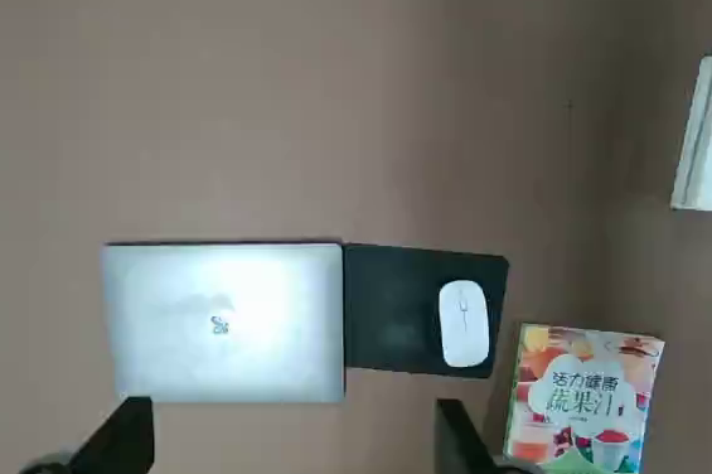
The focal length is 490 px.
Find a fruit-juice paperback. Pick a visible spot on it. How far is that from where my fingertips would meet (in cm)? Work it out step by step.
Where the fingertips would meet: at (297, 406), depth: about 15.6 cm
Fruit-juice paperback: at (582, 382), depth: about 61.9 cm
Ahead = object depth - fingertip depth = 61.9 - 15.6 = 46.3 cm
Right of the fingertips: about 33.9 cm
Down from the fingertips: about 12.1 cm
Straight-line distance = sqrt(ahead^2 + right^2 + down^2) = sqrt(46.3^2 + 33.9^2 + 12.1^2) = 58.6 cm
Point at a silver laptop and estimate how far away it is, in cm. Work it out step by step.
Location: (216, 323)
Edges: (107, 322), (342, 322)
Size in the image = 342 - 107 = 235 px
Physical size: about 30.2 cm
Distance from the camera = focal length * physical size / size in the image = 490 * 30.2 / 235 = 63.0 cm
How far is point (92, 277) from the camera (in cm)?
62.4
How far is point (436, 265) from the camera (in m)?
0.604
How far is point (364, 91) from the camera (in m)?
0.570
